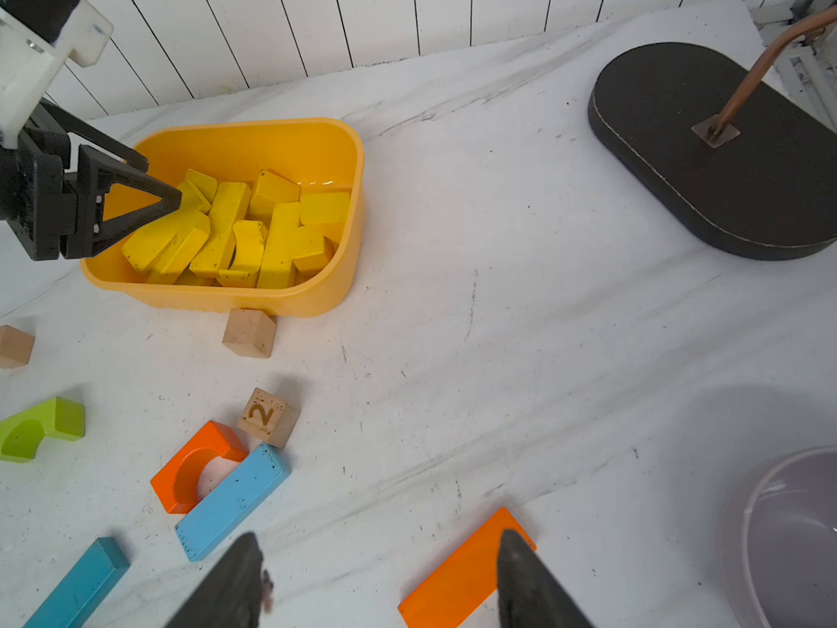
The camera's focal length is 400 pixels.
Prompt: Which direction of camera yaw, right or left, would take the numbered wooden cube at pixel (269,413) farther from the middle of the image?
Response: Right.

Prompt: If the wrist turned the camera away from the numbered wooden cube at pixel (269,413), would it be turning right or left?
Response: Right.

